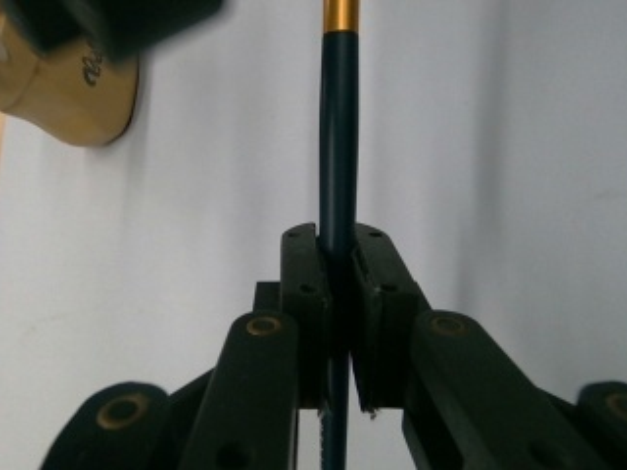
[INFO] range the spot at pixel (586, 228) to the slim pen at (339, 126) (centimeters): 9
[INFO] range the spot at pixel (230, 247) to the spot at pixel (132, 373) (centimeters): 10
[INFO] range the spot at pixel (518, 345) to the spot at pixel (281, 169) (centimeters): 12
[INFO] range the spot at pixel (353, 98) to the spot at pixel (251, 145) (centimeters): 13
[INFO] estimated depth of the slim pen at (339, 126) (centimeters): 8
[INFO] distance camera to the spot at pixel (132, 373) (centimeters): 23
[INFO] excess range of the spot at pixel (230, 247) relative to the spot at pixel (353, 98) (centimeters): 12
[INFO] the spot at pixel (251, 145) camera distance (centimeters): 20
